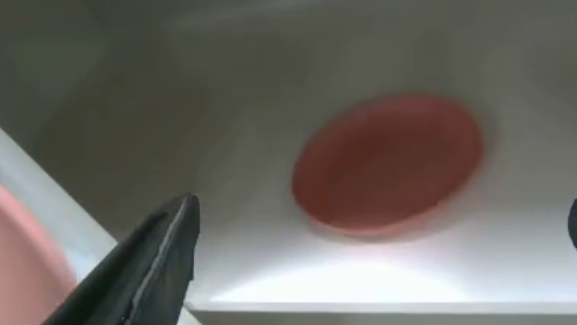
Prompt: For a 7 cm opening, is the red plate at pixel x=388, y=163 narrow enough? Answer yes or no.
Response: No.

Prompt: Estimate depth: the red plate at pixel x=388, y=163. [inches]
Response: ~17.2 in.

